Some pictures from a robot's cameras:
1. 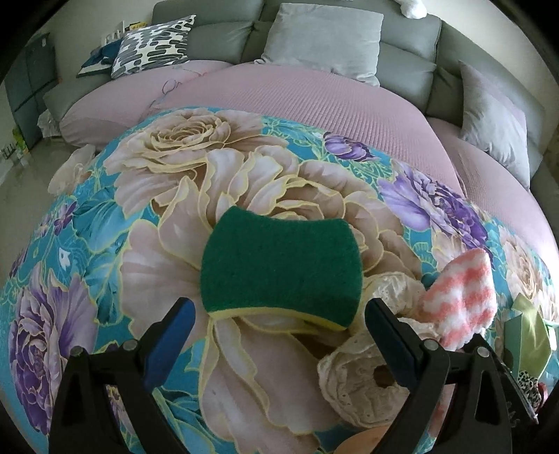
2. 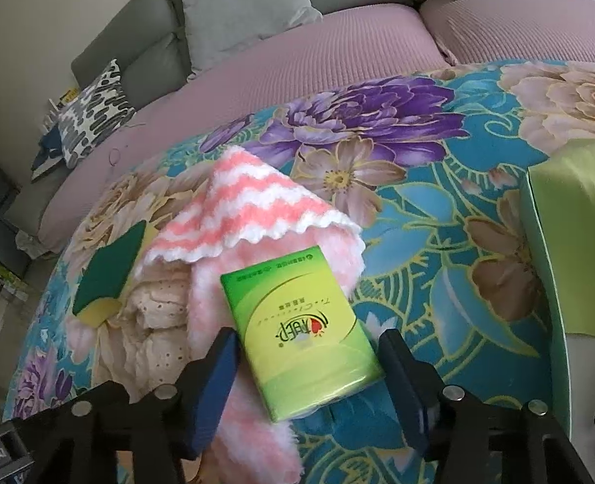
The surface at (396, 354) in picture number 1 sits 7.3cm from the camera.
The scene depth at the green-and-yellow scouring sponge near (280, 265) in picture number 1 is 12.6cm.
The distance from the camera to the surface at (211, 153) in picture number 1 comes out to 22.3cm.
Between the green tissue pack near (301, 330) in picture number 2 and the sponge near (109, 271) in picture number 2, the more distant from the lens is the sponge.
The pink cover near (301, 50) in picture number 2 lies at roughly 44.7cm from the camera.
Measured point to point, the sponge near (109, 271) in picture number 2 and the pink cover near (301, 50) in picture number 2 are 45.3cm apart.
